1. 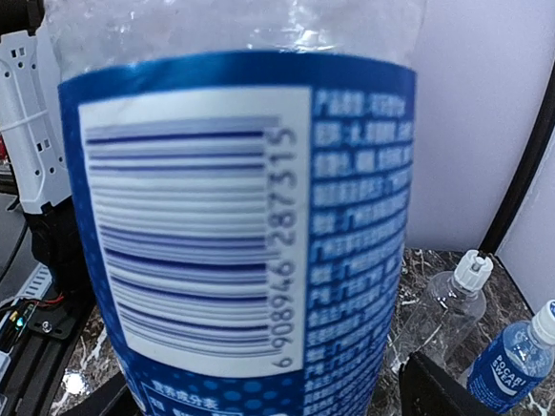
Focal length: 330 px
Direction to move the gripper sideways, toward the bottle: right.
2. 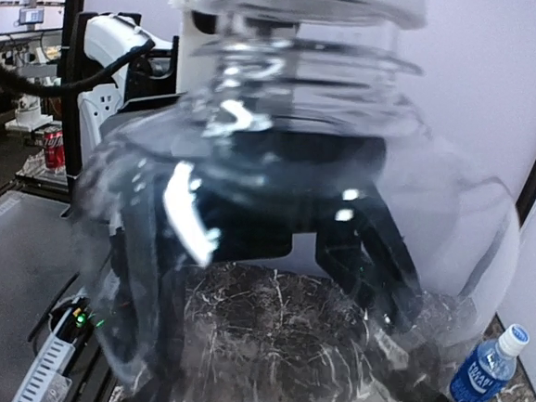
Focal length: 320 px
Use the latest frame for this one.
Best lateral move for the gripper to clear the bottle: left.
